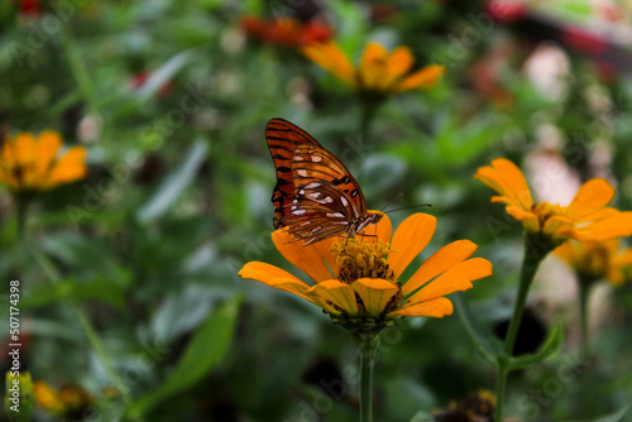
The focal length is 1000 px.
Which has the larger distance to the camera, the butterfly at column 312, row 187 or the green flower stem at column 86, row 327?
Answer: Between the butterfly at column 312, row 187 and the green flower stem at column 86, row 327, the more distant from the lens is the green flower stem.
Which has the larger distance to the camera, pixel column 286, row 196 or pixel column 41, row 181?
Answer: Between pixel column 286, row 196 and pixel column 41, row 181, the more distant from the lens is pixel column 41, row 181.
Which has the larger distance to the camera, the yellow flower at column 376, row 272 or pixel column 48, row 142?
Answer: Between the yellow flower at column 376, row 272 and pixel column 48, row 142, the more distant from the lens is pixel column 48, row 142.
